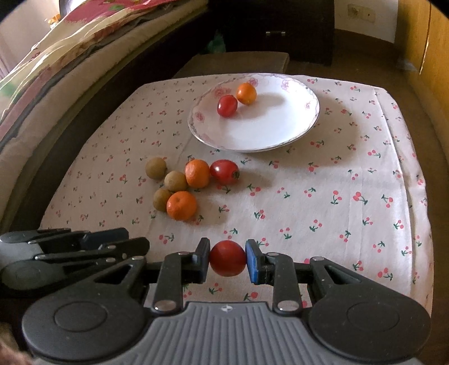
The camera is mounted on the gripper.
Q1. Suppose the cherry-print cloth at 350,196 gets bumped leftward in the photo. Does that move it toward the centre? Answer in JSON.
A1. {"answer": "yes"}

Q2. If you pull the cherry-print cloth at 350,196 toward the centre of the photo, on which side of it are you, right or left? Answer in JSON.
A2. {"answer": "left"}

